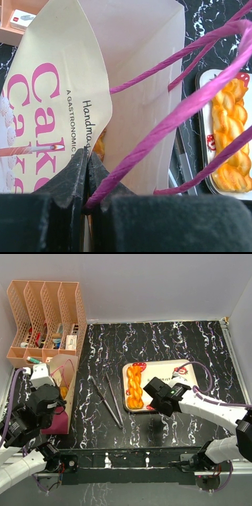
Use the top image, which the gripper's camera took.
> What's the depth to the surface at (x=90, y=55) in centimetres?
14.6 cm.
> What distance separates the surface at (x=77, y=185) from the surface at (x=230, y=41) in centimetres?
57.0 cm.
> What is the true 3D distance from the surface at (x=214, y=188) to the surface at (x=90, y=55) in centimetres?
35.2 cm.
